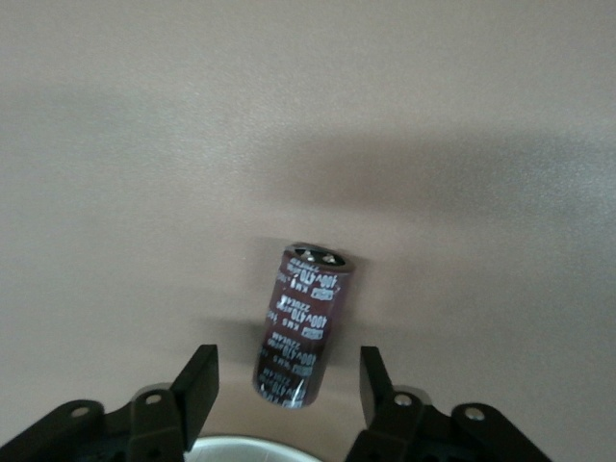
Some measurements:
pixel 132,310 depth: 7.1 inches
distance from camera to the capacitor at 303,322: 5.6 inches
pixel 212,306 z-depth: 6.9 inches
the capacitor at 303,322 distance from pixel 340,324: 1.3 inches
